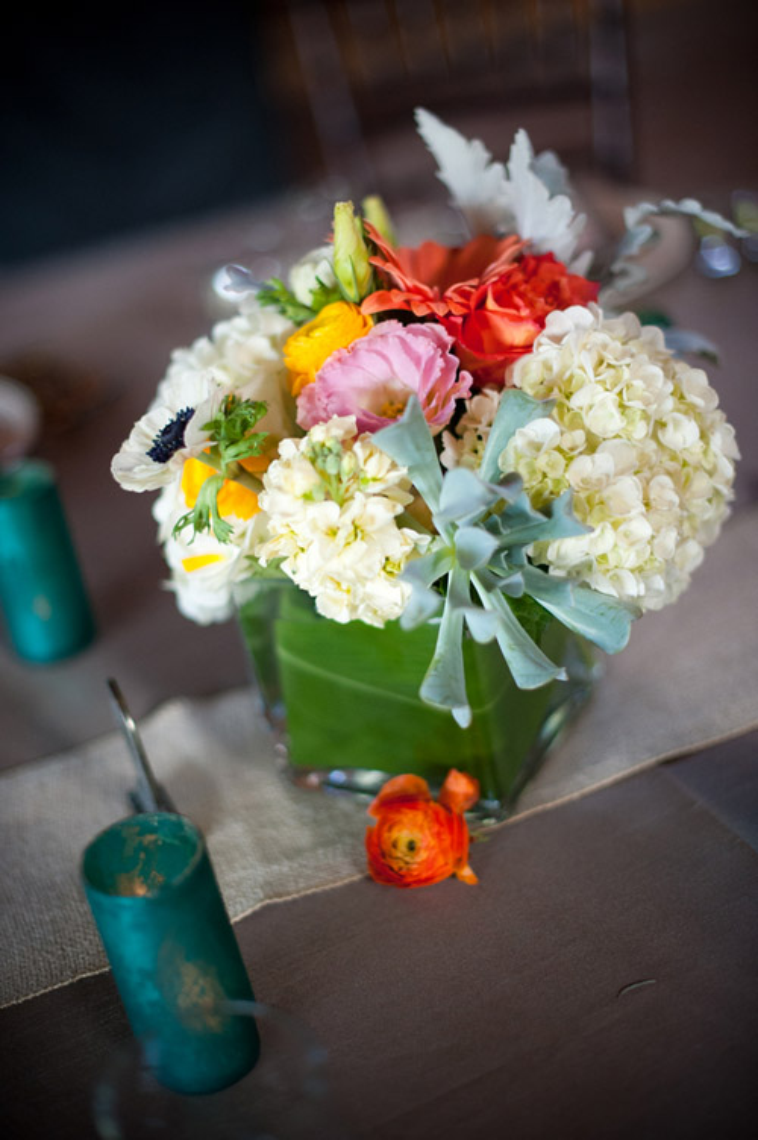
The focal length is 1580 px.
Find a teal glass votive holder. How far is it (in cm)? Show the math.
Location: (170, 949)
Endpoints: (131, 819), (216, 1089)
Apparent size = √((216 − 131)² + (1089 − 819)²) = 283 px
Real size ≈ 11.0 cm
Distance from the camera = focal length × real size / apparent size = 1580 × 11.0 / 283 = 61.4 cm
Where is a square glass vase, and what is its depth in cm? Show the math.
Location: (384, 707)
Endpoints: (250, 664), (560, 734)
Apparent size = √((560 − 250)² + (734 − 664)²) = 318 px
Real size ≈ 15.0 cm
Distance from the camera = focal length × real size / apparent size = 1580 × 15.0 / 318 = 74.5 cm
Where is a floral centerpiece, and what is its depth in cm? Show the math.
Location: (434, 475)
Endpoints: (300, 766), (561, 172)
Apparent size = √((561 − 300)² + (766 − 172)²) = 649 px
Real size ≈ 27.6 cm
Distance from the camera = focal length × real size / apparent size = 1580 × 27.6 / 649 = 67.2 cm
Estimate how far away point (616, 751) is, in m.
0.783
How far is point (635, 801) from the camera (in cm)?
75.4
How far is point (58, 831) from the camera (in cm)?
78.5
